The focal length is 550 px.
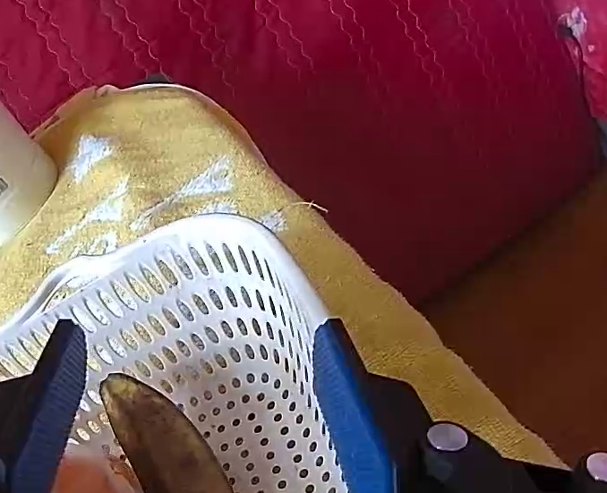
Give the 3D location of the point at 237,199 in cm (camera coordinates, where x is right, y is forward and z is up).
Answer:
(-4.0, 33.1, 2.8)

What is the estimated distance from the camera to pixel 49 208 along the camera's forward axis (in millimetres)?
410

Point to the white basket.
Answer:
(291, 326)

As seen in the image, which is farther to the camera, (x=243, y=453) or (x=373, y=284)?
(x=373, y=284)

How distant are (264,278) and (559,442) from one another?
81.0 cm

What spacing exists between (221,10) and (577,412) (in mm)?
866

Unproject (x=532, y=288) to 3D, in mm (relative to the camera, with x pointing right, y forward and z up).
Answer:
(448, 1006, -87)

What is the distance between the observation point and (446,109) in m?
0.93

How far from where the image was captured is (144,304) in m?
0.21

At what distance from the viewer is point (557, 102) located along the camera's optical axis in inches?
39.02

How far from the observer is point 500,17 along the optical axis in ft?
2.95

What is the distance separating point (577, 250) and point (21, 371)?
104.6 centimetres

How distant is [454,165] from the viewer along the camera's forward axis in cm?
97.1

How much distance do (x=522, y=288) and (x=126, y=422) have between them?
968 millimetres

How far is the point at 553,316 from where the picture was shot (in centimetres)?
95.1

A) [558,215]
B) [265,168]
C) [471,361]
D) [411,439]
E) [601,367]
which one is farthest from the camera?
[558,215]

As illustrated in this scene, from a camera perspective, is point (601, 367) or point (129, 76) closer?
point (129, 76)

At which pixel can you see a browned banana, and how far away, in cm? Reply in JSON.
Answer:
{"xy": [192, 469], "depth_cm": 17.5}

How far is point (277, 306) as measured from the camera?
0.20m
